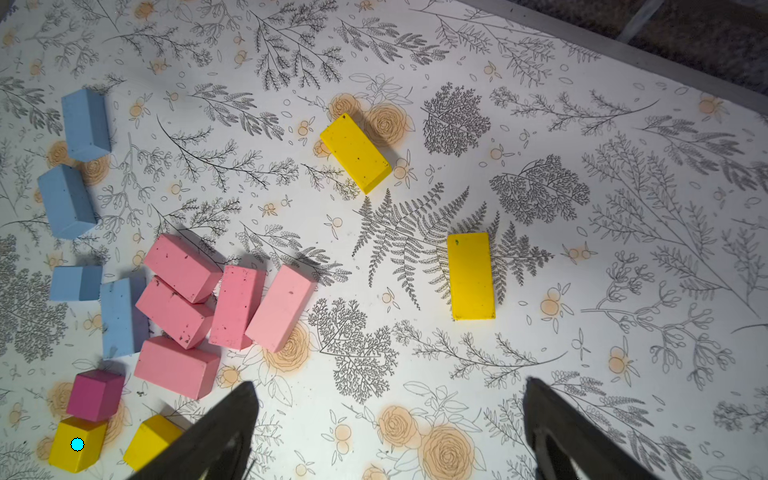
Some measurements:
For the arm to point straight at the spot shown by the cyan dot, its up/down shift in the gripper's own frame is 14.4 centimeters down.
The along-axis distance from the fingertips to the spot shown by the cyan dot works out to 6.1 centimeters.
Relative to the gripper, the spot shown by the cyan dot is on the left.
